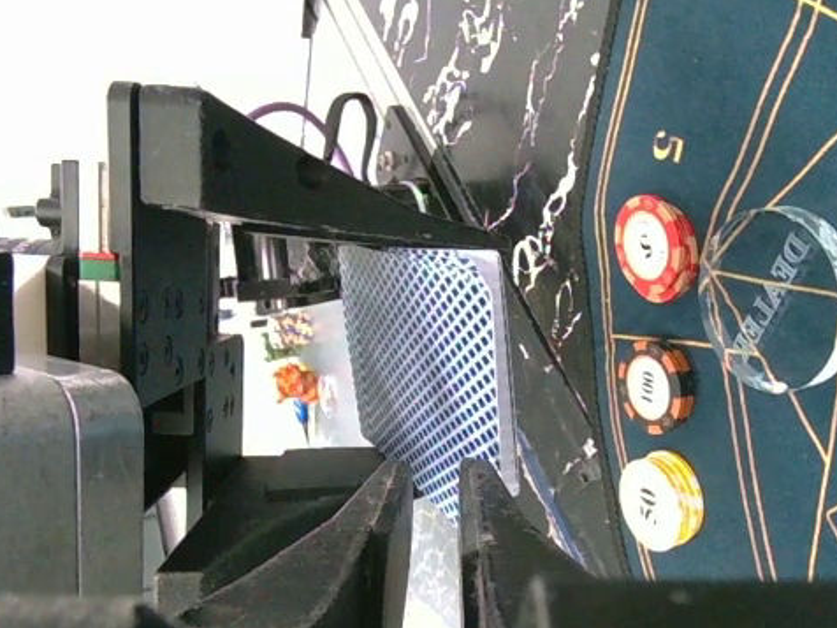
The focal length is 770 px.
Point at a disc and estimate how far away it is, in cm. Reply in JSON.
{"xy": [653, 227], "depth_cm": 30.3}
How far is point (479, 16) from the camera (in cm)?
43.2
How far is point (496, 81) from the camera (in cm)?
42.9
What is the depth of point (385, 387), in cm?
21.8
